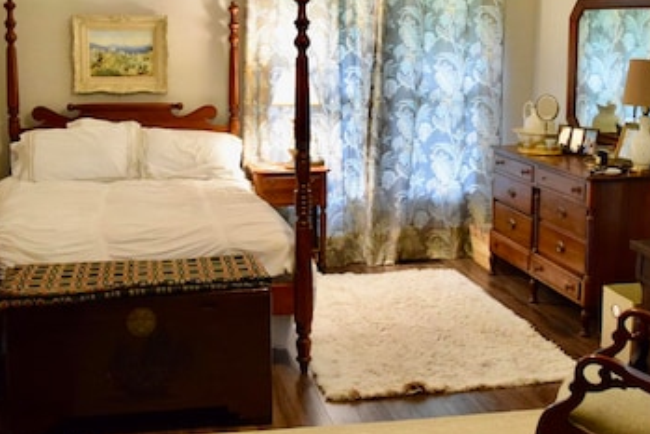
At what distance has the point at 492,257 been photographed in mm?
6138

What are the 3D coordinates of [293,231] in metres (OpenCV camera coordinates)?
(-0.16, 0.07, 4.59)

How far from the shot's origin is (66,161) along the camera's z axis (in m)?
5.51

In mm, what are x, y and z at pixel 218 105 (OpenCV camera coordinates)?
(-712, -755, 6175)

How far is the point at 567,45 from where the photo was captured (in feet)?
19.8

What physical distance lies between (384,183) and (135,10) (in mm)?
2033

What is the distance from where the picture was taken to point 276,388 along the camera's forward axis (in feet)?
13.6

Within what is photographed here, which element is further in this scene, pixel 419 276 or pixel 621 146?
pixel 419 276

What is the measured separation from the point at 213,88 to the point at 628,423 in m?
4.03

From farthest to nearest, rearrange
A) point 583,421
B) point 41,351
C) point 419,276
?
point 419,276, point 41,351, point 583,421

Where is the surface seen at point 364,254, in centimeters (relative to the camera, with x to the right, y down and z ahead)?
(28, 26, 641)

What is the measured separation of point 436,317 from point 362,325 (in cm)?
45

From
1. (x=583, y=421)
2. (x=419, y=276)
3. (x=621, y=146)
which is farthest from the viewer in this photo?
(x=419, y=276)

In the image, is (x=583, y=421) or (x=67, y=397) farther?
(x=67, y=397)

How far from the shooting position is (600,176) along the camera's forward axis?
476 cm

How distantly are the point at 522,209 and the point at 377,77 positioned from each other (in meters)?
1.41

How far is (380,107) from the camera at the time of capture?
6.27 meters

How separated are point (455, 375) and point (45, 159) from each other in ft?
9.21

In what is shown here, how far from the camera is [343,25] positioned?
20.1 feet

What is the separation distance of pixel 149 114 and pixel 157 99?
14 centimetres

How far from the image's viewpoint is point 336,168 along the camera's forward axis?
6.27m

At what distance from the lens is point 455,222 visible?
21.3 ft

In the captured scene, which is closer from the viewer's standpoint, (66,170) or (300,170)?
(300,170)
